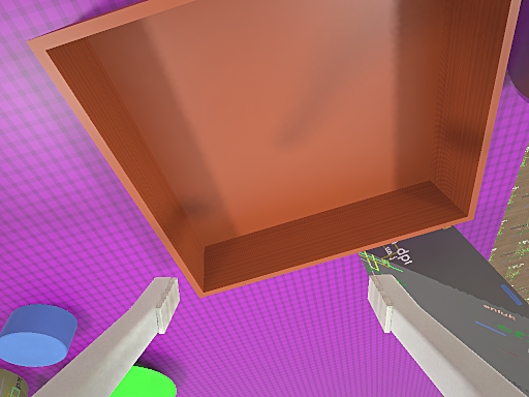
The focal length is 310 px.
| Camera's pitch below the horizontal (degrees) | 53° |
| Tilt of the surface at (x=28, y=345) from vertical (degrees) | 90° |
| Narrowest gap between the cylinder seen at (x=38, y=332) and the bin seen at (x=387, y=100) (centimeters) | 14.8 centimetres |
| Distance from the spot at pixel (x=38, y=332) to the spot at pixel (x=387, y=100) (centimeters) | 33.8 centimetres |
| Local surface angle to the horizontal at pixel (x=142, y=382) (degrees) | 0° |
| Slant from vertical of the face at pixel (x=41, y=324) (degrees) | 0° |
